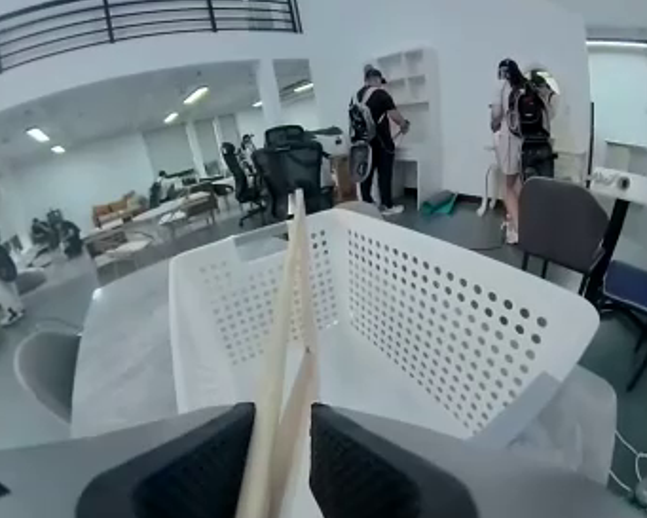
Q: Is the point at 482,188 out past 2 m from the camera?
(A) No
(B) Yes
A: B
Q: Please tell me the depth of the point at 490,162 as seen from the camera.
(A) 4.48 m
(B) 3.04 m
A: B
Q: how far away is the point at 439,135 from the camera in this shot
(A) 1.08 m
(B) 1.89 m
(C) 3.29 m
(D) 5.74 m
A: C
Q: How far off is the point at 488,65 from whoever took this picture?
(A) 1.32 m
(B) 2.56 m
A: B
